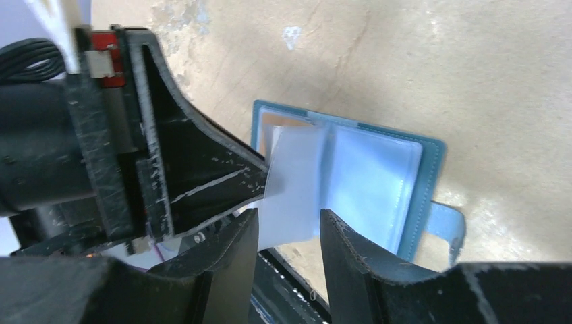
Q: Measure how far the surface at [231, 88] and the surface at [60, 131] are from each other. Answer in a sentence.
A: In the real scene, the surface at [231, 88] and the surface at [60, 131] are separated by 6.8 inches, point to point.
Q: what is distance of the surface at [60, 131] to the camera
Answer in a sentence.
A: Looking through the camera, the surface at [60, 131] is about 4.6 inches away.
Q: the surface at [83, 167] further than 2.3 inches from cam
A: Yes
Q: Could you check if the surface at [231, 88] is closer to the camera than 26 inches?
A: Yes
